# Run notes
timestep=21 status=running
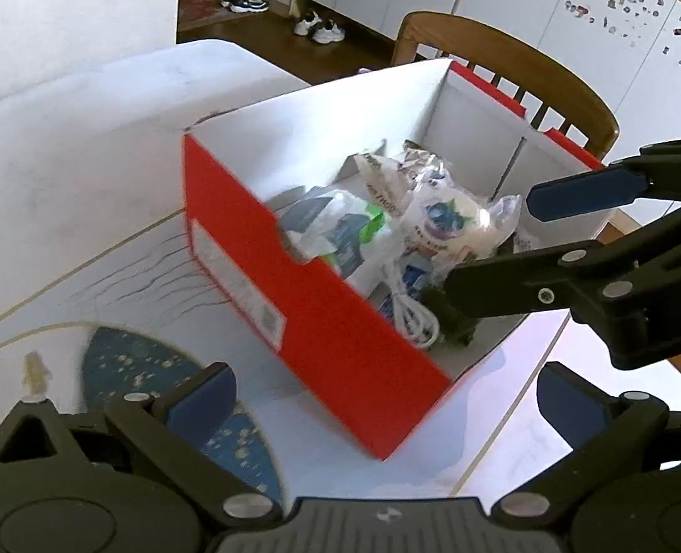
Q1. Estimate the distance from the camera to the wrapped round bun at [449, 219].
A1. 13.2 inches

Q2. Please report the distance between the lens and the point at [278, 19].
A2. 97.8 inches

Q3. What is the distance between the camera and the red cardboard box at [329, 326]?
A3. 9.4 inches

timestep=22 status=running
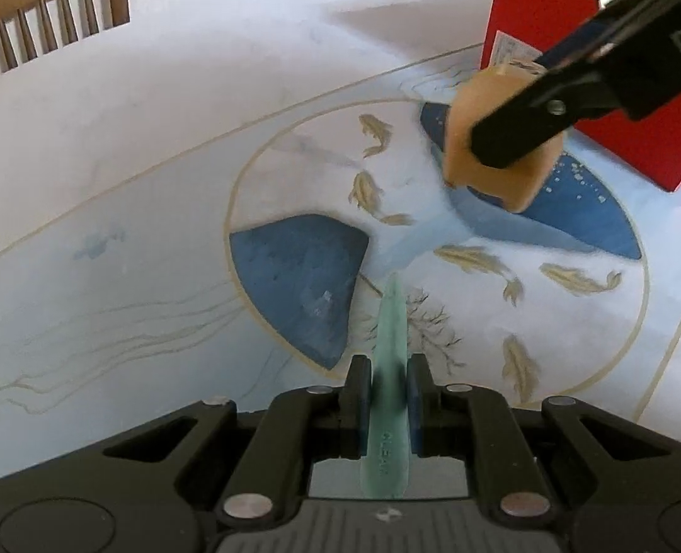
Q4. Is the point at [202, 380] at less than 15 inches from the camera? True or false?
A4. true

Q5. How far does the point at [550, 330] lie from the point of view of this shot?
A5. 8.3 inches

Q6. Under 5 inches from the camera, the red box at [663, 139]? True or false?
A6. false

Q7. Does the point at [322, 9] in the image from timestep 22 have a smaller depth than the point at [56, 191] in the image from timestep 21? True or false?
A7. false

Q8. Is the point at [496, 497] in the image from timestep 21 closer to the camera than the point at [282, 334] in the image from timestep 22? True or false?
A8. false

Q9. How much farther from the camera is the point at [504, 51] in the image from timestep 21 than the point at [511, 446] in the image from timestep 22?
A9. 26.8 inches

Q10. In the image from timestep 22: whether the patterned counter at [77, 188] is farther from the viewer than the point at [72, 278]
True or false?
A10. true

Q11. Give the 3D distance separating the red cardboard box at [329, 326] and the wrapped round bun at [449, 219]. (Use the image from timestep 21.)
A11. 5.7 inches

